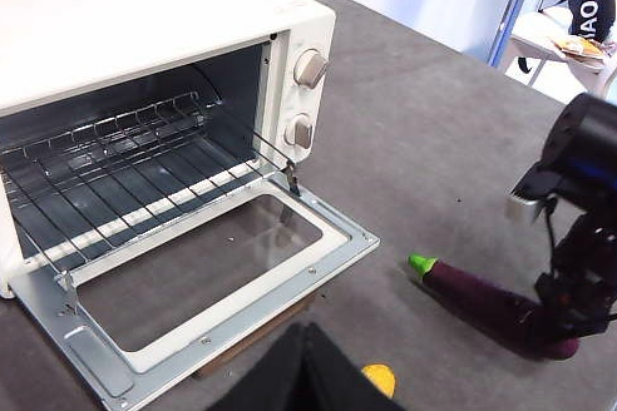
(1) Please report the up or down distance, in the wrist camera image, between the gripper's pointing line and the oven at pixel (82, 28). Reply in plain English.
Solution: Viewed through the wrist-mounted camera, the oven at pixel (82, 28) is displaced vertically from the gripper's boresight by 60 mm up.
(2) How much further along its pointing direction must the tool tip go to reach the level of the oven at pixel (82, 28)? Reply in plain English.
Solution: The along-axis distance from the fingertips to the oven at pixel (82, 28) works out to 377 mm.
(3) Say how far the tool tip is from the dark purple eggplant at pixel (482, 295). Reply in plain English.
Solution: The dark purple eggplant at pixel (482, 295) lies roughly 448 mm from the fingertips.
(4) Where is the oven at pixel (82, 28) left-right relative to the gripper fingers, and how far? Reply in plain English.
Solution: Taken left-right from the claw, the oven at pixel (82, 28) is located 176 mm to the left.
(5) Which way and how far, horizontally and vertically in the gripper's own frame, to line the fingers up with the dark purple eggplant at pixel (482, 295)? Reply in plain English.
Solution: The sideways and vertical offset from the gripper's axis to the dark purple eggplant at pixel (482, 295) is 168 mm to the right and 177 mm down.
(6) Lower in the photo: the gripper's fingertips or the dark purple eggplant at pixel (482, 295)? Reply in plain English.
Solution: The gripper's fingertips are lower in the photo.
